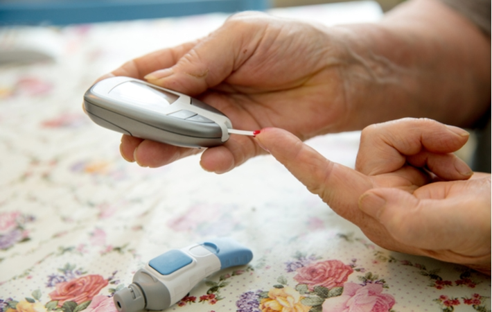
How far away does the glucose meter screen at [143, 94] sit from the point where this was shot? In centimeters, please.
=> 41.4
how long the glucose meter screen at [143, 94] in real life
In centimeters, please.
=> 4.0
